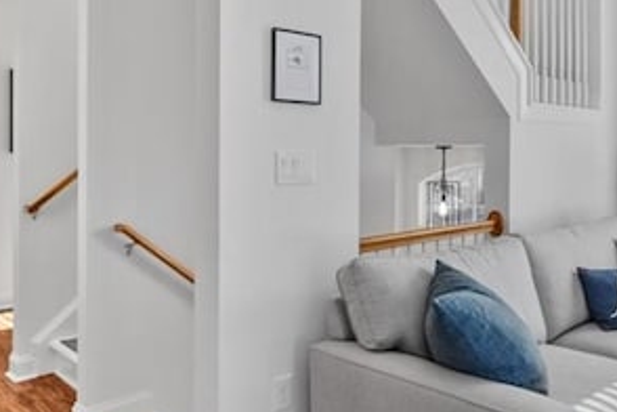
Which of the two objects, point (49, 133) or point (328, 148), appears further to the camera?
point (49, 133)

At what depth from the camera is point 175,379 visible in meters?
3.30

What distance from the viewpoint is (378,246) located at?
2786 mm

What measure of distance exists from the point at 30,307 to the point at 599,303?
3.06 metres

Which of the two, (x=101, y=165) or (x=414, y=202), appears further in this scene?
(x=414, y=202)

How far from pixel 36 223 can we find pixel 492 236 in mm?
2526

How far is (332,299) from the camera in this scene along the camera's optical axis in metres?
2.51

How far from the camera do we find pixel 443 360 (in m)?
2.03

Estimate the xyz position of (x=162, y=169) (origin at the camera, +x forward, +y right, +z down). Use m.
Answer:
(3.38, -0.70, -0.20)

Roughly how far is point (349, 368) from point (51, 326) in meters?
2.34

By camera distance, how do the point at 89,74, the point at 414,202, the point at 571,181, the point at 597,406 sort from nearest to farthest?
the point at 597,406
the point at 89,74
the point at 571,181
the point at 414,202

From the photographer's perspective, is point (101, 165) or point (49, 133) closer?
point (101, 165)

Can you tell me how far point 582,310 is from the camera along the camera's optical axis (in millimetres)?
2919

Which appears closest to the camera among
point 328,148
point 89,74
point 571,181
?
point 328,148

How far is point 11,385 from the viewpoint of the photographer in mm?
3889

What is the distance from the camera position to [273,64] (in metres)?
2.30

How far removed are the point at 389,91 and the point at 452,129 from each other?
1.49 ft

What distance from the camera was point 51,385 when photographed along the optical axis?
12.7ft

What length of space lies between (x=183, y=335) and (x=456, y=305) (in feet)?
5.76

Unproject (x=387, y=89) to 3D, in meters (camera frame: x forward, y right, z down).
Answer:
(3.68, 0.47, -0.68)

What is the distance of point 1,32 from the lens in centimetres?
540

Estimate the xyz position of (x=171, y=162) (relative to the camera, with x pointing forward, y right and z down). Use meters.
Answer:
(3.41, -0.67, -0.23)

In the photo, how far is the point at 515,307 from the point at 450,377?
30.3 inches
